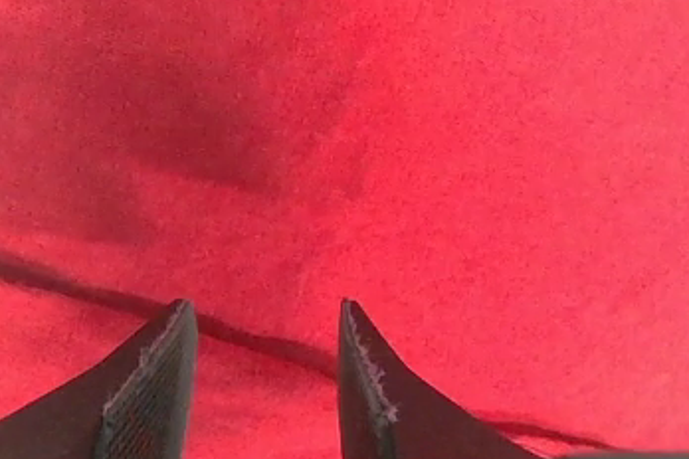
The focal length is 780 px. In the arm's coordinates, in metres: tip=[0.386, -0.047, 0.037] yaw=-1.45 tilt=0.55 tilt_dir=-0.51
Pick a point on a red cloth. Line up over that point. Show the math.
Red cloth: at (519, 50)
Going straight down, the gripper lands at: (228, 256)
Gap right in the image ≈ 0.066 m
Gap up in the image ≈ 0.041 m
Image right, in the arm's axes = (cos(yaw), sin(yaw)) = (cos(-1.45), sin(-1.45)) = (0.121, -0.993)
Image up, in the arm's axes = (-sin(yaw), cos(yaw)) = (0.993, 0.121)
Move = gap right × image right + gap up × image up = 0.066 × (0.121, -0.993) + 0.041 × (0.993, 0.121) = (0.049, -0.061) m
Goal = tip + move = (0.386, -0.047) + (0.049, -0.061) = (0.435, -0.108) m
Distance to move = √(0.049² + (-0.061)²) = 0.078 m
Lined up already (within 0.02 m)? 0.078 ≥ 0.02, so no
